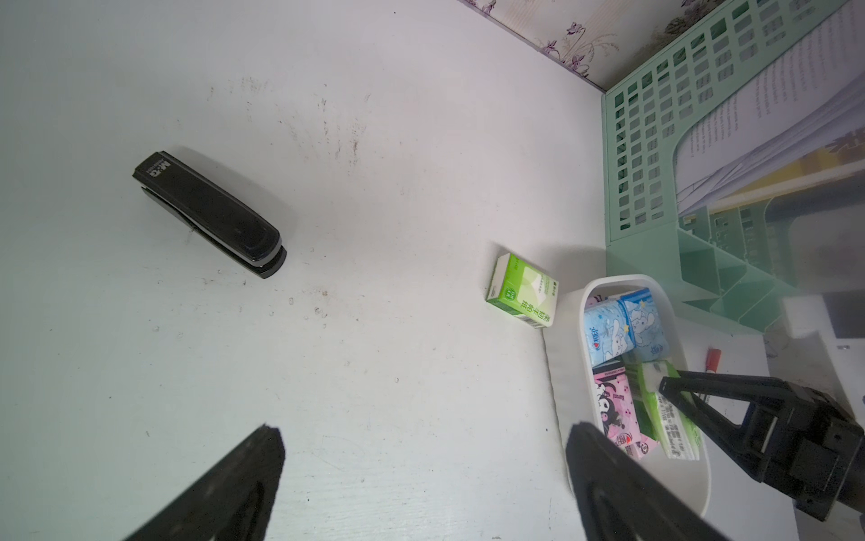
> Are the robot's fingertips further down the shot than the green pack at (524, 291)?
yes
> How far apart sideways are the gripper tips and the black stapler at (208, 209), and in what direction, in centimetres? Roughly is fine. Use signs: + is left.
+15
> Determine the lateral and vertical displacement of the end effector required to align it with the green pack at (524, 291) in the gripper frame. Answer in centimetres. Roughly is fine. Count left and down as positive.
[-10, +8]
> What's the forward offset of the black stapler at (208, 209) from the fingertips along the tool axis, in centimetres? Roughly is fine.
14
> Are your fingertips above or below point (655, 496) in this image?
above
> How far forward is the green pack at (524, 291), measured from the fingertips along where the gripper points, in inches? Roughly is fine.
8
